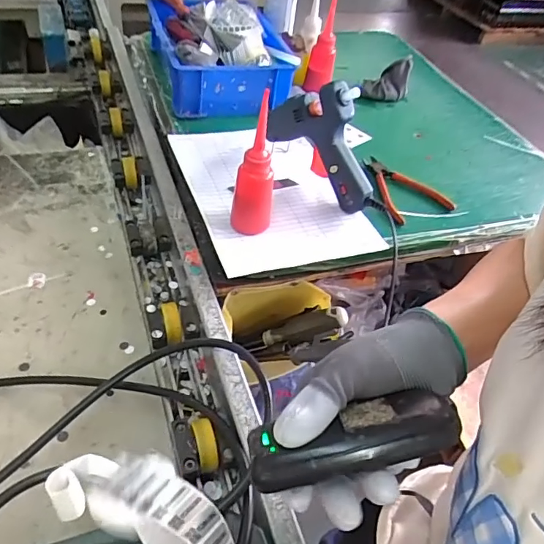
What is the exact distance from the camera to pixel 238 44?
29.88 inches

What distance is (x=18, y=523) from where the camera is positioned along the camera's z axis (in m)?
0.418

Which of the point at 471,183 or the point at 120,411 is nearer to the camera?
the point at 120,411

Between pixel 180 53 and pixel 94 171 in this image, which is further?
pixel 94 171

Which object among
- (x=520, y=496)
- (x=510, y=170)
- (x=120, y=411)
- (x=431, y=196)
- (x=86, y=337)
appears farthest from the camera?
(x=510, y=170)

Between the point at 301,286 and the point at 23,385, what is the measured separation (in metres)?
0.333

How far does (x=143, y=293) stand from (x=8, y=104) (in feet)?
2.323

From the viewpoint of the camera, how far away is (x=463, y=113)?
910 mm

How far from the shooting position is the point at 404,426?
25.3 cm

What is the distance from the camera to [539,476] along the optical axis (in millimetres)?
235

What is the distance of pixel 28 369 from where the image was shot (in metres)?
0.529

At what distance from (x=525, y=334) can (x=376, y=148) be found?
56.1 cm

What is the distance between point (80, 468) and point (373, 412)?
0.244 m

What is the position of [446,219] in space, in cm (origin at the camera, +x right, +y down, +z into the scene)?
(23.8, -7.1, 65.4)

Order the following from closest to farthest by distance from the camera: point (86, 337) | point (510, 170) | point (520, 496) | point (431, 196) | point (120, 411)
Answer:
1. point (520, 496)
2. point (120, 411)
3. point (86, 337)
4. point (431, 196)
5. point (510, 170)

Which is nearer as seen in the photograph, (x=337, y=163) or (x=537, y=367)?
(x=537, y=367)

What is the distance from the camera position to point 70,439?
47.6 centimetres

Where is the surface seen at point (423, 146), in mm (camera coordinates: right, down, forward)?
(250, -207, 789)

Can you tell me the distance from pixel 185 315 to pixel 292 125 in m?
0.292

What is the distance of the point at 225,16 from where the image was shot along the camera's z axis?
2.826ft

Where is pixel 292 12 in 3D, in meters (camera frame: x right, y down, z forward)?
(0.039, -0.510, 0.938)

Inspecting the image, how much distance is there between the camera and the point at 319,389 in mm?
262

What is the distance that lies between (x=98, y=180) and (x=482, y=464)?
0.704 metres
